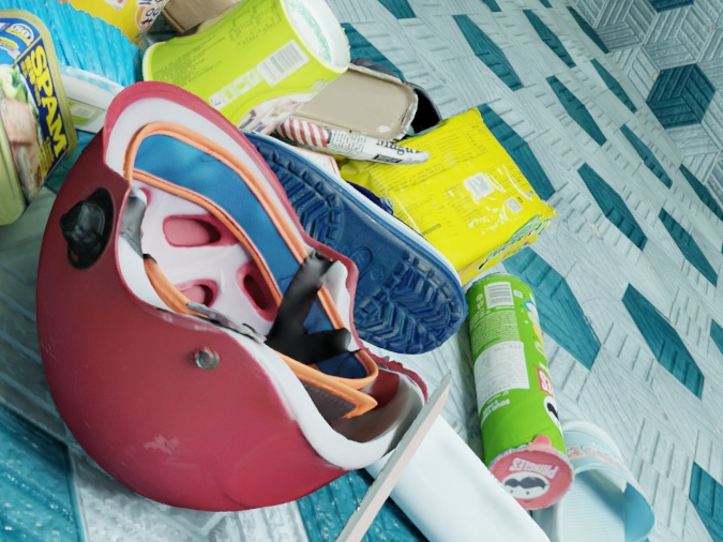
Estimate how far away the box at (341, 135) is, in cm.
82.8
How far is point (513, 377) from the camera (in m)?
0.843
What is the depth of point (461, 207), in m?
0.914
